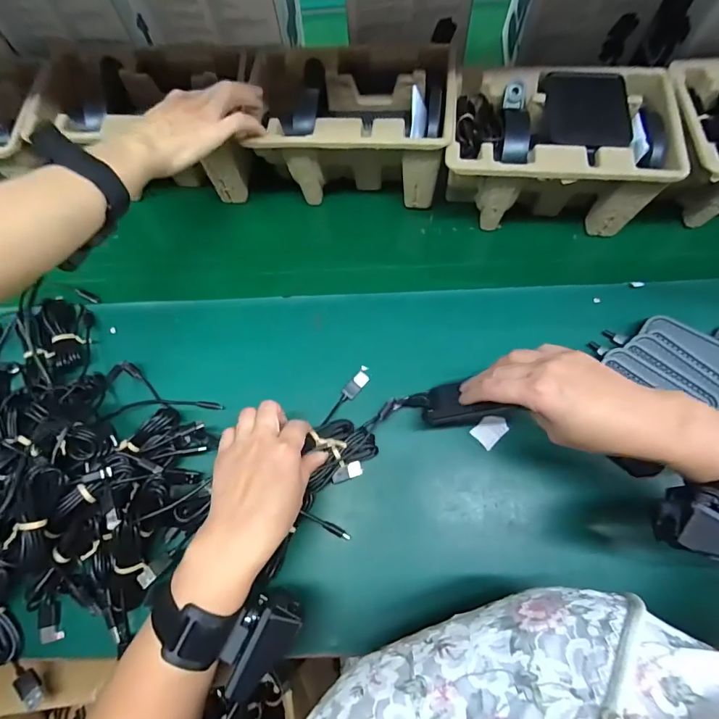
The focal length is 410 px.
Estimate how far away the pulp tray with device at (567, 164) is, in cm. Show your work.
Edges: (444, 151), (688, 153)
Actual span ≈ 27.0 cm
Span in pixels = √((688 − 444)² + (153 − 151)²) = 244 px
Distance from the camera = focal length × actual span / span in pixels = 410 × 27.0 / 244 = 45.4 cm
